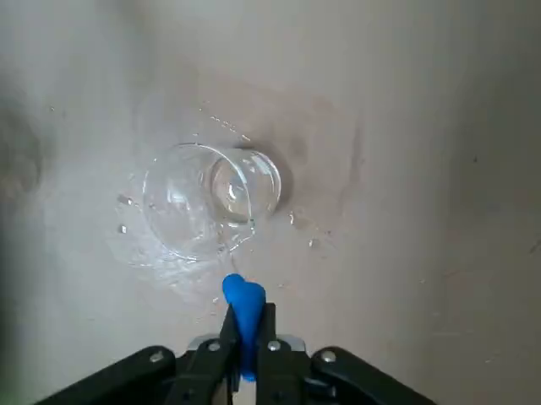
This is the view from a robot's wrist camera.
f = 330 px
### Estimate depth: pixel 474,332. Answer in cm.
33.2

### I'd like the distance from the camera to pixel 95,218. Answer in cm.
42.0

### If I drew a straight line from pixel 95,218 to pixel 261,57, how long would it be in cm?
28.8

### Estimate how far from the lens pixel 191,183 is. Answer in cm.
38.0

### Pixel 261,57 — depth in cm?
34.0

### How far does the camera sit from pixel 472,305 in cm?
32.8

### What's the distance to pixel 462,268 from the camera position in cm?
32.5

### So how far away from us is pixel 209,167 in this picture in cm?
37.0

